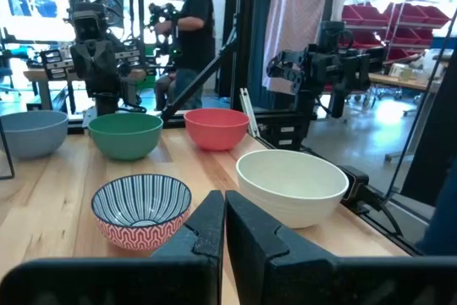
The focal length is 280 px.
Query: How far the fingers are from the patterned bowl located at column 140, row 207, in metres?
Result: 0.30
